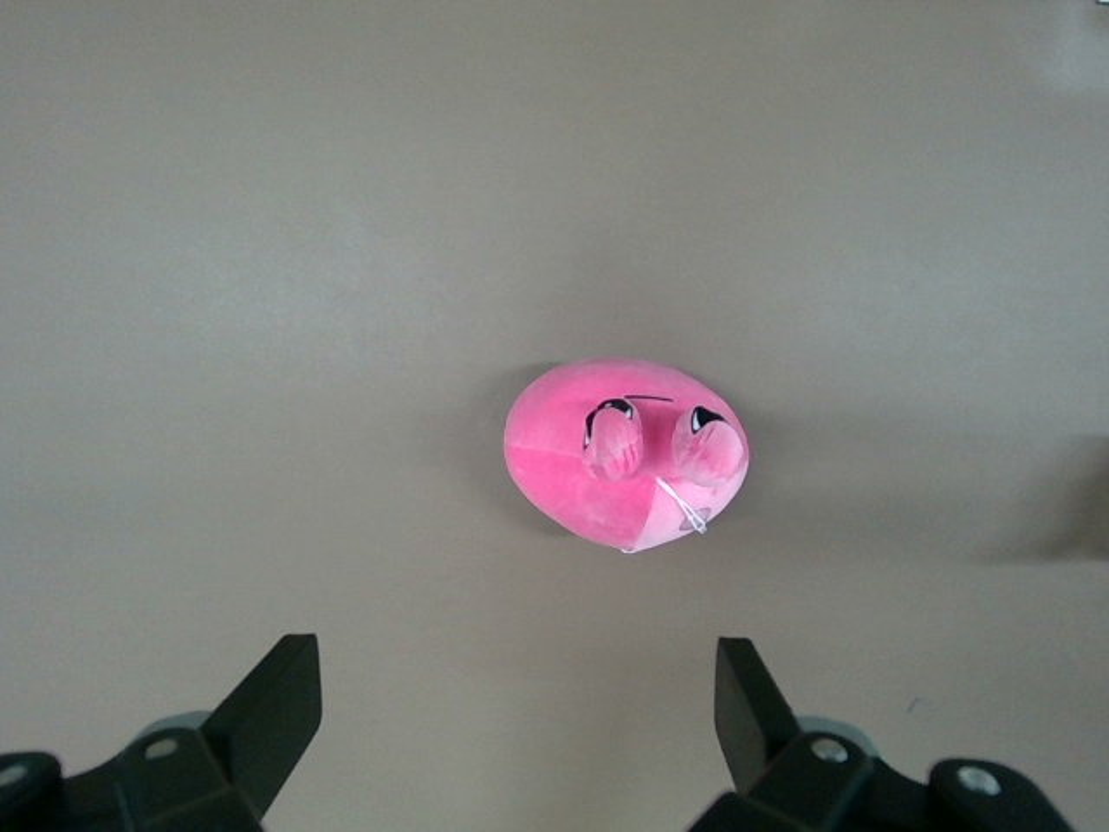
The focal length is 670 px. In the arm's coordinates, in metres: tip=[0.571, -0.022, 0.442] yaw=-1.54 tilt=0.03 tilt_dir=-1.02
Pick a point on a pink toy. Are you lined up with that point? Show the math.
Pink toy: pixel (626, 449)
Spot straight below the gripper: (535, 472)
Offset right in the image ≈ 0.062 m
Offset up in the image ≈ 0.023 m
Image right, in the arm's axes = (cos(yaw), sin(yaw)) = (cos(-1.54), sin(-1.54)) = (0.031, -1.000)
Image up, in the arm's axes = (-sin(yaw), cos(yaw)) = (1.000, 0.031)
Move = offset right × image right + offset up × image up = 0.062 × (0.031, -1.000) + 0.023 × (1.000, 0.031) = (0.025, -0.061) m
Target = tip + move = (0.571, -0.022) + (0.025, -0.061) = (0.596, -0.083) m
Length of the move = √(0.025² + (-0.061)²) = 0.066 m
Lined up (within 0.02 m)? 0.066 ≥ 0.02, so no
